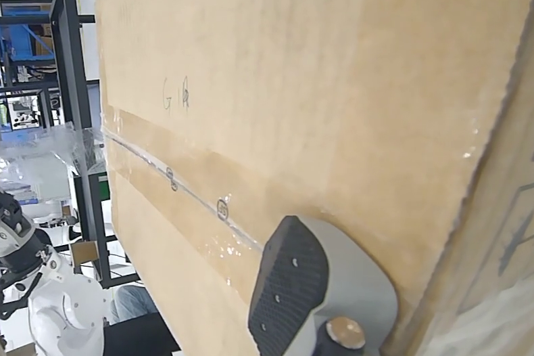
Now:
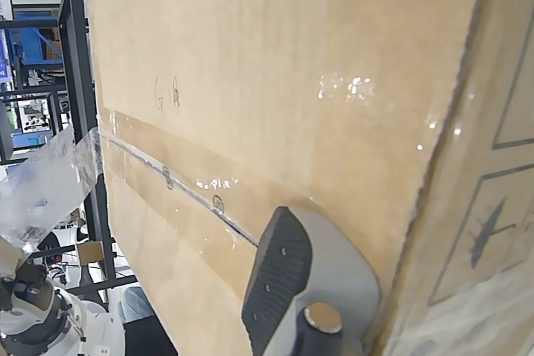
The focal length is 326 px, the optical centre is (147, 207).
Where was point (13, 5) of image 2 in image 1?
[2, 0]
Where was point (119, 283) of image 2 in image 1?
[114, 283]
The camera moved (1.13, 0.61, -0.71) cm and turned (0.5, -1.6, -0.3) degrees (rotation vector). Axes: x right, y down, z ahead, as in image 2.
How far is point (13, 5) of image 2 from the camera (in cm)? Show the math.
In image 1: (2, 0)
Lens distortion: too large to triangulate
Estimated depth: about 380.6 cm
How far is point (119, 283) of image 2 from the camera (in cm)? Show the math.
In image 1: (114, 283)
Lens distortion: small
Without the rotation = (114, 283) rotated by (-0.5, 1.6, 0.3) degrees = (123, 286)
Shift in x = 123 - 119 = 4 px, too small to triangulate
Estimated depth: about 89.3 cm
